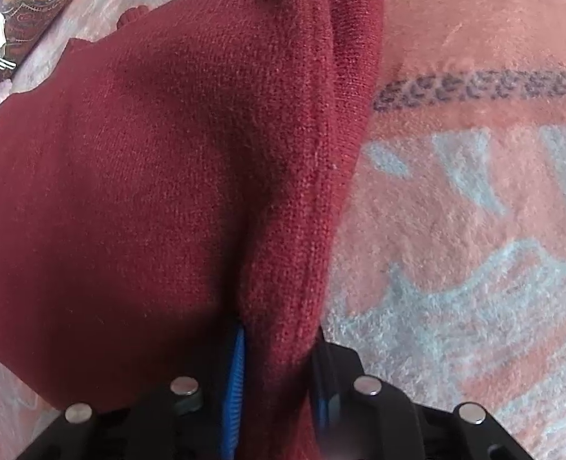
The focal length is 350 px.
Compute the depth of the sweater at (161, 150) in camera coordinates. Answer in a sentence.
The depth is 14.5 centimetres.
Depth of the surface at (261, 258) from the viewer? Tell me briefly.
Approximately 10.8 centimetres.
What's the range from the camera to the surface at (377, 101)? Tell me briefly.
Maybe 13.1 centimetres.
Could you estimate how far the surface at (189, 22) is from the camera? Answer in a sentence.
Its depth is about 15.0 centimetres.
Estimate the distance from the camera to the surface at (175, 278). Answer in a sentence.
It's about 13.2 centimetres away.
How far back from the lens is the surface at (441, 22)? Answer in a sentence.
It's 12.5 centimetres away.
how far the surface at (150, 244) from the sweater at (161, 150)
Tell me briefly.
~4.2 centimetres
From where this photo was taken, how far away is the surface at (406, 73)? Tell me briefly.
About 12.7 centimetres from the camera.
